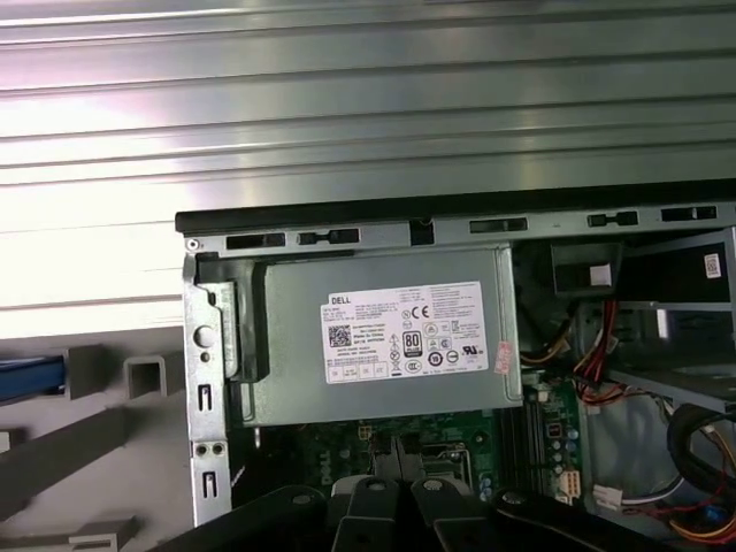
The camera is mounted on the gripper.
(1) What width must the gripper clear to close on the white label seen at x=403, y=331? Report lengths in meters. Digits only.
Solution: 0.042
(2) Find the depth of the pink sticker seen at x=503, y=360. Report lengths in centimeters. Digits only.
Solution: 21.6
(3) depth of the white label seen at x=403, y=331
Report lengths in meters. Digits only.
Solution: 0.215
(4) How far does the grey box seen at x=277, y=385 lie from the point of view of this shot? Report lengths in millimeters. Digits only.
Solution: 213
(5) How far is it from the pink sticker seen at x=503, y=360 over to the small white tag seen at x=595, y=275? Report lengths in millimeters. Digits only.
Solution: 63
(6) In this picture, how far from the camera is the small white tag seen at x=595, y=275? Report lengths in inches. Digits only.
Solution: 8.8
